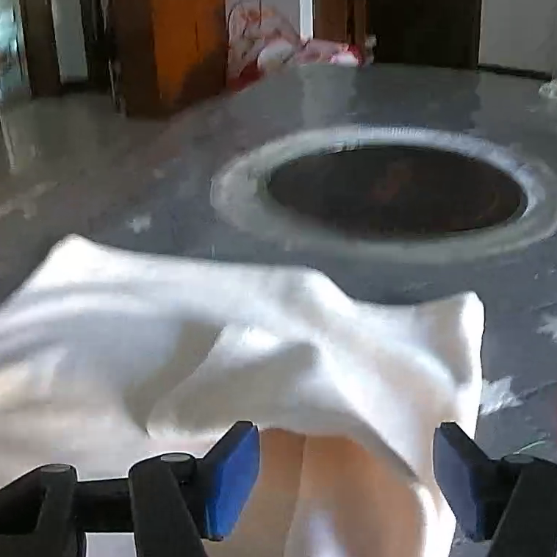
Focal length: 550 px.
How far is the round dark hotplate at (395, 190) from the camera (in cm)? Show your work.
True size ≈ 22.8 cm
Endpoints: (266, 187), (525, 195)
Apparent size = √((525 − 266)² + (195 − 187)²) = 259 px
Depth = focal length × true size ÷ apparent size = 550 × 22.8 ÷ 259 = 48.4 cm
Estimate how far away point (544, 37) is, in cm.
370.9
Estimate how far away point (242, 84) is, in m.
3.304
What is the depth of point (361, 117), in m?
0.664
